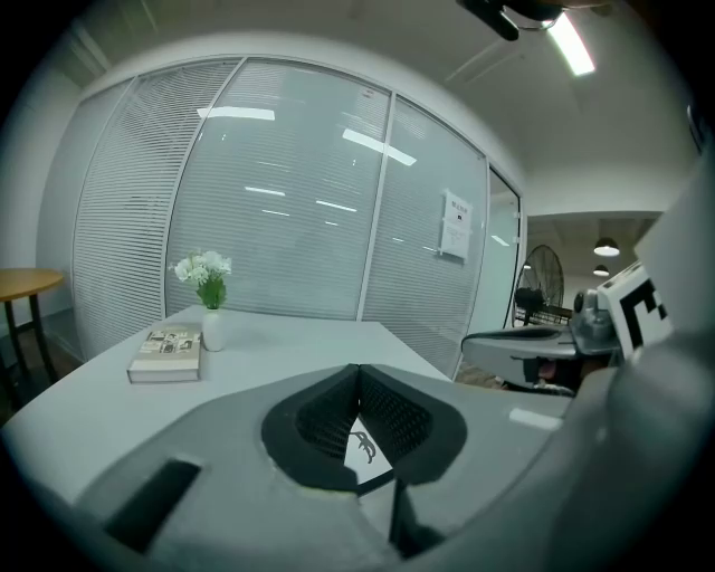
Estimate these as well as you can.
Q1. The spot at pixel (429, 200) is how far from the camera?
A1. ~1.024 m

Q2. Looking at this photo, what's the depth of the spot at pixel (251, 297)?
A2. ~0.748 m

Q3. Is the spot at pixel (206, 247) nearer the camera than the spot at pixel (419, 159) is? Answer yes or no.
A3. yes

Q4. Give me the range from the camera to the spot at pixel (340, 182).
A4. ~0.810 m

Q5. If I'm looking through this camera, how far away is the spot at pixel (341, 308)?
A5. ~0.912 m

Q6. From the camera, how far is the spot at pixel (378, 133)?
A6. ~0.832 m

